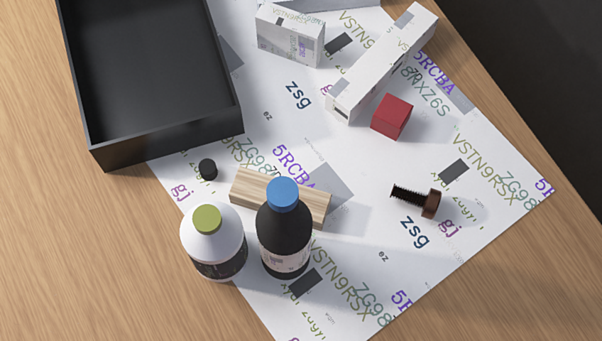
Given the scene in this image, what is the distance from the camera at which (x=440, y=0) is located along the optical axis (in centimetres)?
142.5

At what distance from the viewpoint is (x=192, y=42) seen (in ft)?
3.110

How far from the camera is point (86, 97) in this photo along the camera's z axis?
34.64 inches

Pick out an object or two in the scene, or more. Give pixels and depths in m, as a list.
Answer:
- bottle (284, 230): 0.675 m
- cube (391, 116): 0.867 m

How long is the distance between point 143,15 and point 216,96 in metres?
0.167

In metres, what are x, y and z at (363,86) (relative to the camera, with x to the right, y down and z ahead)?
(0.081, -0.108, 0.877)

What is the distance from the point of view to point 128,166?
0.881 m

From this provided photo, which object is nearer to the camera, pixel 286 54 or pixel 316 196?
pixel 316 196

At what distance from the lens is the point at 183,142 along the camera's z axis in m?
0.868

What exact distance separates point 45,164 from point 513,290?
610mm

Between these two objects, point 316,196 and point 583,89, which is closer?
point 316,196

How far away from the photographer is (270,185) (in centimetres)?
62.7

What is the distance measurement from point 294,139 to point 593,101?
0.542 m

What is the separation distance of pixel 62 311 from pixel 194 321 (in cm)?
15.9

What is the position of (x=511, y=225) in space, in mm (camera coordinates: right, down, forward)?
(264, 69, 858)

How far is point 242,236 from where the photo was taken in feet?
2.442

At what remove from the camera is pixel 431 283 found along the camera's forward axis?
828mm

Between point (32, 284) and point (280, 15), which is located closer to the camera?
point (32, 284)
